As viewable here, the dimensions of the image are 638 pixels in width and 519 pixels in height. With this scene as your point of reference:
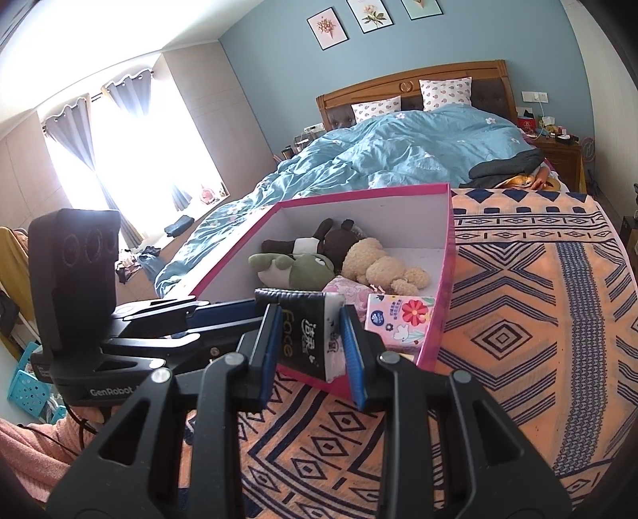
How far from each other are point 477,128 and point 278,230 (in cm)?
136.4

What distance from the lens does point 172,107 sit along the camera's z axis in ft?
6.695

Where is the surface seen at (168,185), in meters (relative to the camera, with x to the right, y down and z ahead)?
(-1.493, -0.687, 2.226)

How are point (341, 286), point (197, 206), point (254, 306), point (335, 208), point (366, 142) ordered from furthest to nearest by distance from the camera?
point (197, 206)
point (366, 142)
point (335, 208)
point (341, 286)
point (254, 306)

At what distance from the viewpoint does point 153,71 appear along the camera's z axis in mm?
1824

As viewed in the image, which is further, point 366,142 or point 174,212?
point 174,212

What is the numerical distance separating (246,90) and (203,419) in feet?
10.629

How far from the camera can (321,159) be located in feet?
5.103

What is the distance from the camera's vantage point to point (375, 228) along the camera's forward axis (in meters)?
0.357

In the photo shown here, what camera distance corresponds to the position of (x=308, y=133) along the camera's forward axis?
7.951 ft

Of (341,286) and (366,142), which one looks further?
(366,142)

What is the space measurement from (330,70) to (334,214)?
221.8 centimetres

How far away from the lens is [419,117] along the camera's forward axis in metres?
1.254

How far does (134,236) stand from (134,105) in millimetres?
1416

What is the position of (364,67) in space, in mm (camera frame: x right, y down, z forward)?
(485, -1613, 1683)

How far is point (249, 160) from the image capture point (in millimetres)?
2695

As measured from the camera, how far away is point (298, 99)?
2.248 meters

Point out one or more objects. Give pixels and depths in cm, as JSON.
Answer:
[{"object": "small flowery tissue pack", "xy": [399, 319], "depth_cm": 22.4}]
